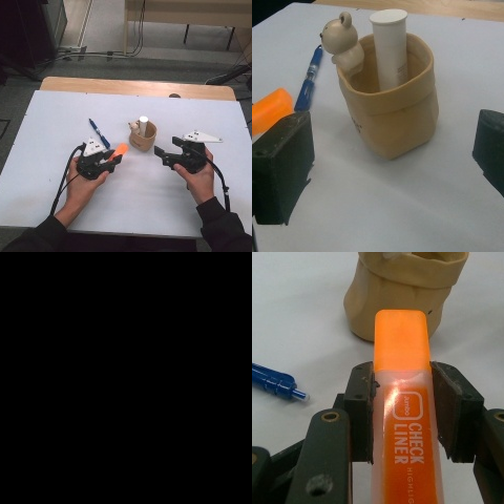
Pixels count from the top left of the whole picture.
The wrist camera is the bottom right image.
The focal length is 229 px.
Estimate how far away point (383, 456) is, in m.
0.074
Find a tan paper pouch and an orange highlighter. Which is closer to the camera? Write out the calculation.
Tan paper pouch: at (403, 296), depth ≈ 15.8 cm
Orange highlighter: at (403, 389), depth ≈ 8.4 cm
Compare the depths: 8.4 < 15.8
Closer to the camera: orange highlighter
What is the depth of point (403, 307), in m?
0.163
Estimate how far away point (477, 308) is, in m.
0.266
